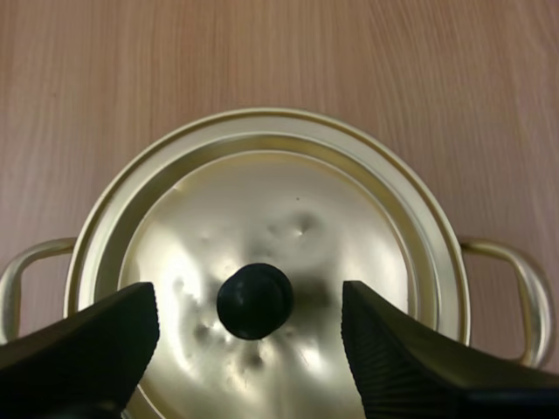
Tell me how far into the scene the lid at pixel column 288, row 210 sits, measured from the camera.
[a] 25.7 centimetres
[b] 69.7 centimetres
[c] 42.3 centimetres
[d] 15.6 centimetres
d
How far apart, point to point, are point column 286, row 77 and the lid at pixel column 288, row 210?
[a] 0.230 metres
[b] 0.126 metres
b
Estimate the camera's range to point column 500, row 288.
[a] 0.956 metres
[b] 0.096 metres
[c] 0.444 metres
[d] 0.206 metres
d
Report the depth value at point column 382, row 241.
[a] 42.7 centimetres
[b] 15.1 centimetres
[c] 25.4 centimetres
b
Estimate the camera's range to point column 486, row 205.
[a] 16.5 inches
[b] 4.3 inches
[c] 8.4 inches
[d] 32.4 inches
c
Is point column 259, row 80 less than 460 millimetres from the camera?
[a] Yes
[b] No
a
